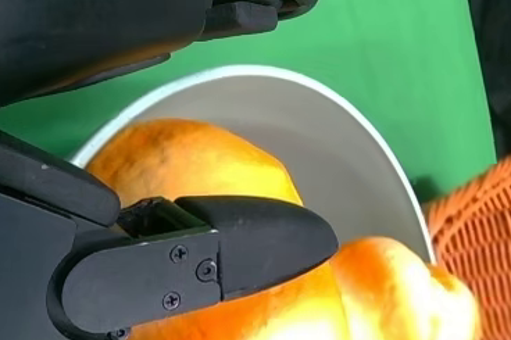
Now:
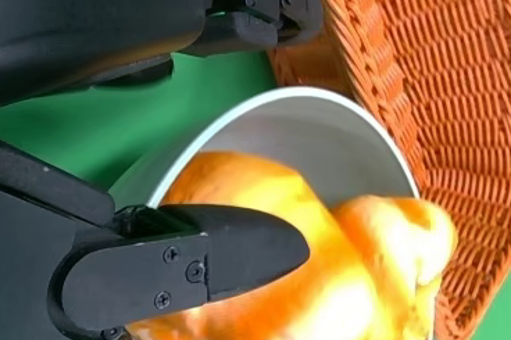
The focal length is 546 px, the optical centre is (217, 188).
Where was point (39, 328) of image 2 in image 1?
on the gripper
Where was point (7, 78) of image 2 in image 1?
on the gripper
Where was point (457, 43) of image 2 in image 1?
out of view
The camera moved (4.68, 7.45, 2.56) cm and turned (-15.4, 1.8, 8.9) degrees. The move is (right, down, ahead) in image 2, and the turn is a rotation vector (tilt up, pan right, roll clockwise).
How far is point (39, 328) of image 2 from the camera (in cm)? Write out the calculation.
In image 1: it moves with the camera, so can't triangulate
Depth: about 10.4 cm
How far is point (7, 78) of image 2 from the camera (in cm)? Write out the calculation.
In image 1: it moves with the camera, so can't triangulate
Depth: about 7.8 cm
